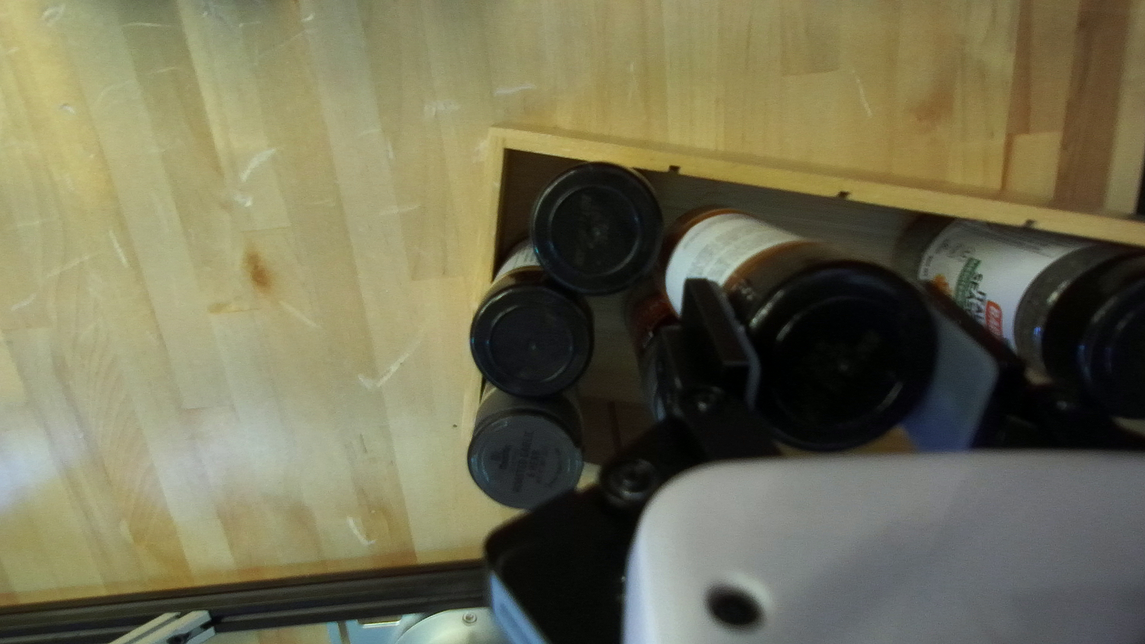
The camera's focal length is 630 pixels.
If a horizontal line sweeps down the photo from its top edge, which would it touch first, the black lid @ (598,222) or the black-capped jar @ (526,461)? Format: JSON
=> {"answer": "the black lid"}
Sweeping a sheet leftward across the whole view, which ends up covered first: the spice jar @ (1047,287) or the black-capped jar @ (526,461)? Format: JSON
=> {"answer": "the spice jar"}
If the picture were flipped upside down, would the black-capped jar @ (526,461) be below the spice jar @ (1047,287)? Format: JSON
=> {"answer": "no"}
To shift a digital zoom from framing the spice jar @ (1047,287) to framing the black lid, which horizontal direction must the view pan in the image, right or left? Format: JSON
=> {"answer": "left"}
